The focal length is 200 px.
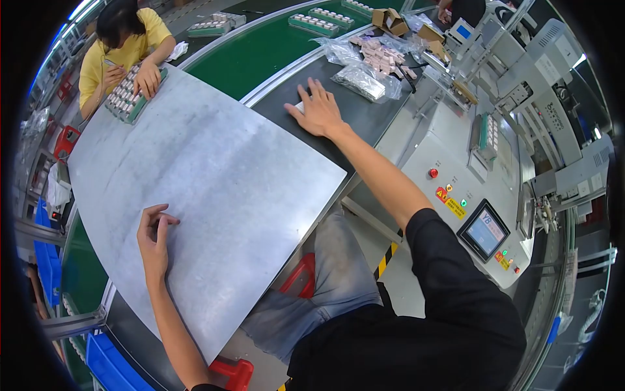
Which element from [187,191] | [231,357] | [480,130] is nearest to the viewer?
[187,191]

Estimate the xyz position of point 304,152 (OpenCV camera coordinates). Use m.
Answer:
(-0.029, -0.089, 0.400)

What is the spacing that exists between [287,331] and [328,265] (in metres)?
0.23

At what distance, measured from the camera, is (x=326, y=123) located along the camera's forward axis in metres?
0.40

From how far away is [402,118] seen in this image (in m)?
0.65

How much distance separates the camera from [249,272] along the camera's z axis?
32.4 centimetres

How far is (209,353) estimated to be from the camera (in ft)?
0.86

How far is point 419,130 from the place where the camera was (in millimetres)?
630

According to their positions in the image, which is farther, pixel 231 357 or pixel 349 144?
pixel 231 357

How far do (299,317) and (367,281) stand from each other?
22.7cm

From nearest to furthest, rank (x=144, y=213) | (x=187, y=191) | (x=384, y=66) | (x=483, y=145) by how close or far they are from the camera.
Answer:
(x=144, y=213)
(x=187, y=191)
(x=483, y=145)
(x=384, y=66)

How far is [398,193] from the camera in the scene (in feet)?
1.04

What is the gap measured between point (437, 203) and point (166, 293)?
0.67 metres

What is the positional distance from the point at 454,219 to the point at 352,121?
1.350 feet

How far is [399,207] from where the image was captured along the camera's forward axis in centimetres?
31.6

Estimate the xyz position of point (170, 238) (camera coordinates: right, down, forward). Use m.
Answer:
(-0.295, 0.085, 0.311)

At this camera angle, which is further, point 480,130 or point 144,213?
point 480,130

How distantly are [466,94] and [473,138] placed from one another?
0.14 m

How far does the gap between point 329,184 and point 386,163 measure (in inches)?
4.65

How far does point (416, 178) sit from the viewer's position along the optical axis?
18.90 inches

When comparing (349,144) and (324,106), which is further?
(324,106)

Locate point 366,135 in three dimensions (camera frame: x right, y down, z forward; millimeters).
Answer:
(131, -167, 526)

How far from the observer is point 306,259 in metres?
0.96
